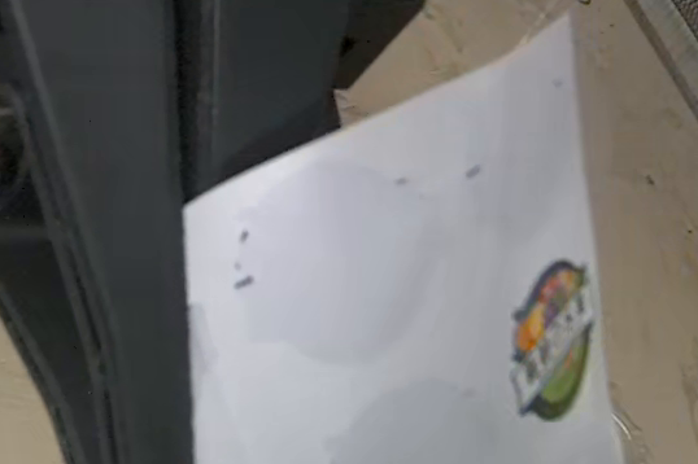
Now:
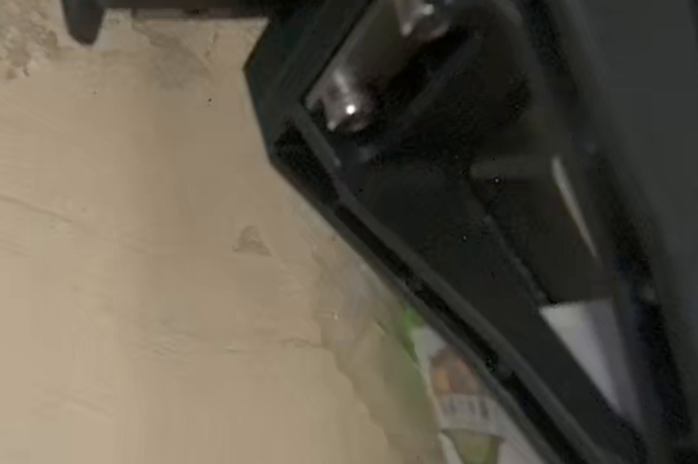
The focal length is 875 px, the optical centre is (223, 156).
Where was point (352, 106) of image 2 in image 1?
moved
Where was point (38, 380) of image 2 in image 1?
out of view
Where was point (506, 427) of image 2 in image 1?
moved
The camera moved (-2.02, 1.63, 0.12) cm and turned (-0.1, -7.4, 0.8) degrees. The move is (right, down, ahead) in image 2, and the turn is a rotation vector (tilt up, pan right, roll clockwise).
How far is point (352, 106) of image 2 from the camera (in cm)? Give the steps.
In image 1: it moved, so can't triangulate
Estimated depth ≈ 12.3 cm
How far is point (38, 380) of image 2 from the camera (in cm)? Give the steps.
In image 1: out of view, so can't triangulate
Estimated depth ≈ 36.1 cm
